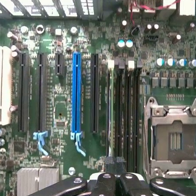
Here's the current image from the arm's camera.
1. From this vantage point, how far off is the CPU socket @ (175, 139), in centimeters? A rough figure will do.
20 centimeters
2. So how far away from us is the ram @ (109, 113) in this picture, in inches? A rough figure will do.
8 inches
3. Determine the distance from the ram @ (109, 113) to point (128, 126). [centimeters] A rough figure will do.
3 centimeters
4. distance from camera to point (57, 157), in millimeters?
206 millimeters
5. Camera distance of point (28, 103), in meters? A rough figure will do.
0.21 meters
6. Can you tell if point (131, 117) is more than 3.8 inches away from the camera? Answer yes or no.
yes
